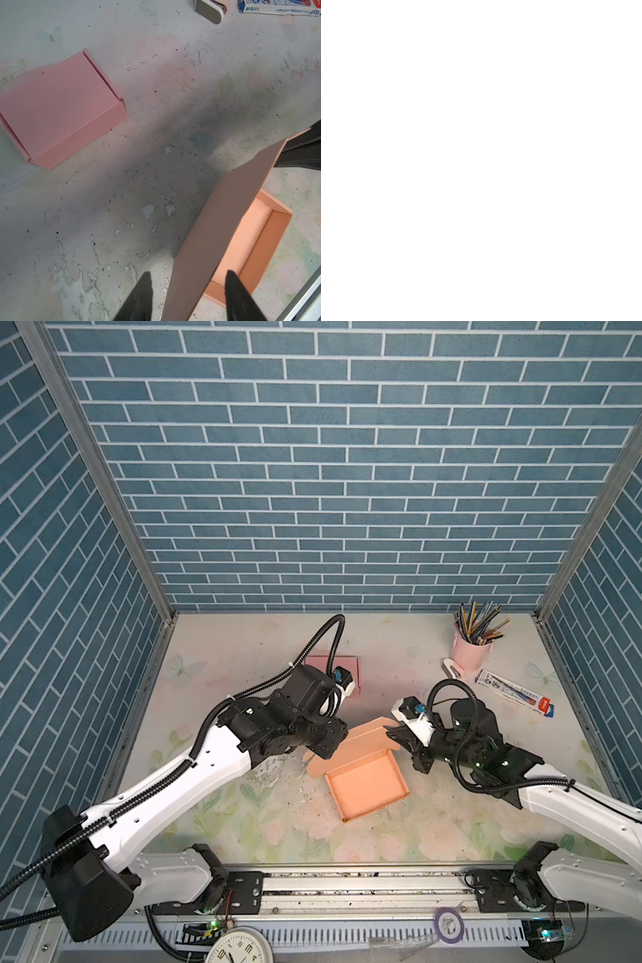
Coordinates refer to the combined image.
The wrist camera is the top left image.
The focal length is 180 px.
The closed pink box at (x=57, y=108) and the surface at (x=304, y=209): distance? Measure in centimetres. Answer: 43.0 cm.
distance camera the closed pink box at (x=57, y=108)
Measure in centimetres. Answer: 29.4 cm.
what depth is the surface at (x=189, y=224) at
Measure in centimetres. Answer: 28.2 cm.
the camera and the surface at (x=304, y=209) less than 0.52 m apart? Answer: Yes.
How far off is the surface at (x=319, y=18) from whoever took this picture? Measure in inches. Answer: 15.2 in.
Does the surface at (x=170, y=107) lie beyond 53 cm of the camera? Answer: No.
